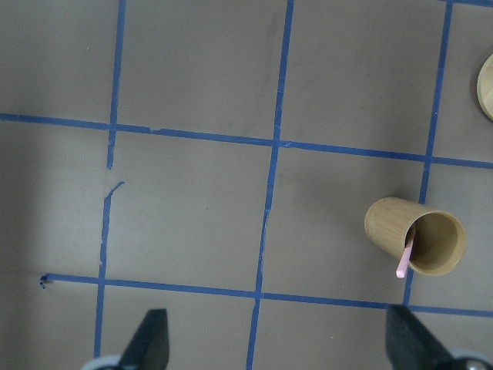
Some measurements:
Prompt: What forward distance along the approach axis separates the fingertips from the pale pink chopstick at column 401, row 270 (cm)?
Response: 18.6

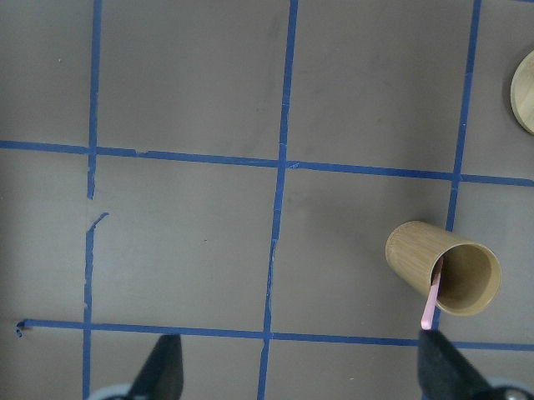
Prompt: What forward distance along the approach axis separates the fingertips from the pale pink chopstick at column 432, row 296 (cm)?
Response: 21.4

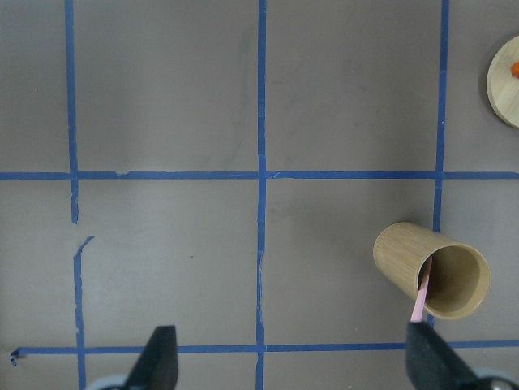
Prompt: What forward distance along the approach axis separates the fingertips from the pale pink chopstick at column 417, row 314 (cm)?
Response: 16.9

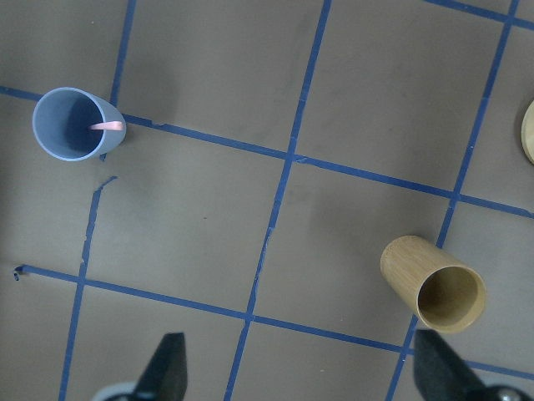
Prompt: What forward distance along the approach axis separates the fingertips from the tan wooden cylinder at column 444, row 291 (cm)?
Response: 31.0

